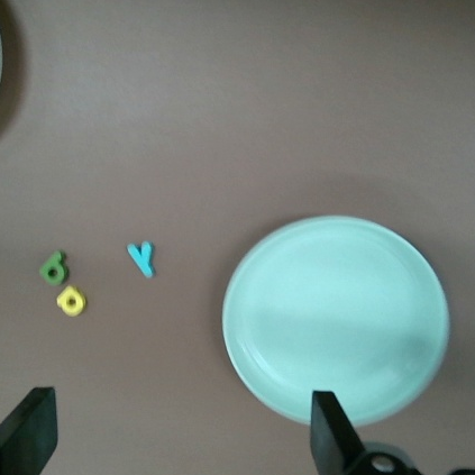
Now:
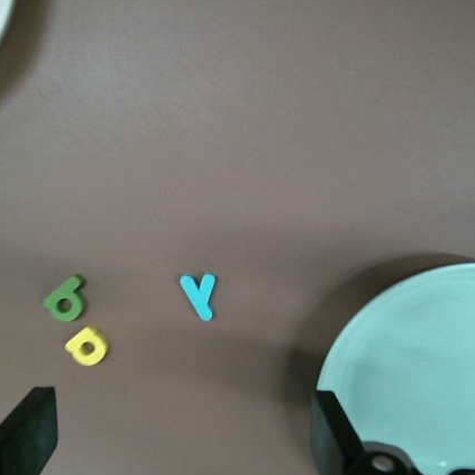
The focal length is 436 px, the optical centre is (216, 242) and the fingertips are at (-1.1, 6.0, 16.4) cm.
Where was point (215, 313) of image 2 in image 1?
[154, 271]
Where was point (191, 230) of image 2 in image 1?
[132, 213]
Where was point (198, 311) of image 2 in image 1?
[143, 270]
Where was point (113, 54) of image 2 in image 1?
[73, 97]
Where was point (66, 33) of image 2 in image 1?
[39, 87]
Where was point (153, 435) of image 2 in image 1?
[120, 363]
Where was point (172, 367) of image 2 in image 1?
[129, 312]
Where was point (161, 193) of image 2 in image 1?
[110, 189]
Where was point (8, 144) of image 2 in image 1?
[7, 166]
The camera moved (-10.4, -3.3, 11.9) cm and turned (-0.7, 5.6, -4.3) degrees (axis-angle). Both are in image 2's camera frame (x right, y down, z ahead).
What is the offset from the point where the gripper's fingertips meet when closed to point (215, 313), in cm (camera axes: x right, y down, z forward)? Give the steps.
Match in image 1: (154, 271)
Lens distortion: small
Without the rotation = (154, 271) rotated by (0.7, -5.6, 4.3) degrees = (108, 260)
Parallax in x = 108 − 215 = -107 px
Pixels from centre = 108 − 216 = -108 px
Depth = (focal length × move right − pixels from centre × move ahead) / parallax = (436 × (-10.4) − (-108) × 11.9) / (-107) = (-4534.4 − (-1285.2)) / (-107) = -3249.2 / (-107) = 30.4 cm
Right of the camera = (x − centre x) × depth / focal length = (215 − 216) × 30.4 / 436 = -0.1 cm
Down from the camera = (y − centre y) × depth / focal length = (313 − 242) × 30.4 / 436 = 5.0 cm
From the fingertips = (right, down, depth) − fingertips = (-0.1, 5.0, 30.4) − (-1.1, 6.0, 16.4) = (1.0, -1.0, 14.0) cm
Would the fingertips close on that exact spot? no
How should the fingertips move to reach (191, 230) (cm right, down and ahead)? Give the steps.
Match in image 1: (132, 213)
Lens distortion: small
Without the rotation = (132, 213) rotated by (0.7, -5.6, 4.3) degrees = (89, 199)
Parallax in x = 89 − 191 = -102 px
Pixels from centre = 89 − 216 = -127 px
Depth = (focal length × move right − pixels from centre × move ahead) / parallax = (436 × (-10.4) − (-127) × 11.9) / (-102) = (-4534.4 − (-1511.3)) / (-102) = -3023.1 / (-102) = 29.6 cm
Right of the camera = (x − centre x) × depth / focal length = (191 − 216) × 29.6 / 436 = -1.7 cm
Down from the camera = (y − centre y) × depth / focal length = (230 − 242) × 29.6 / 436 = -0.8 cm
From the fingertips = (right, down, depth) − fingertips = (-1.7, -0.8, 29.6) − (-1.1, 6.0, 16.4) = (-0.6, -6.8, 13.2) cm
Would the fingertips close on that exact spot? no
